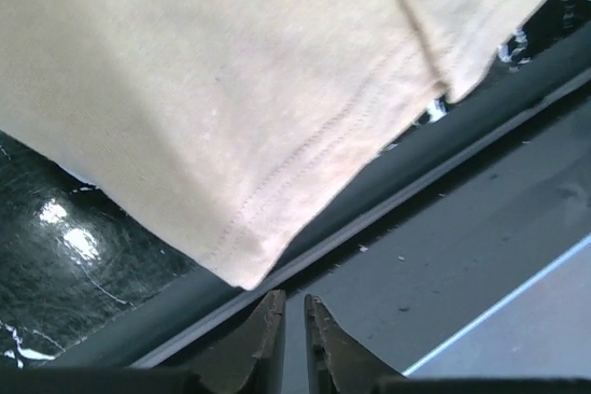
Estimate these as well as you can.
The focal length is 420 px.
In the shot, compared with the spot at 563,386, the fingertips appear higher.
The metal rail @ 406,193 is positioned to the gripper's right.
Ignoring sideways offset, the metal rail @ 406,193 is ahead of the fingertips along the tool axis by 7.6 centimetres.
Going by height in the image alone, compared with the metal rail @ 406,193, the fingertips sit lower.
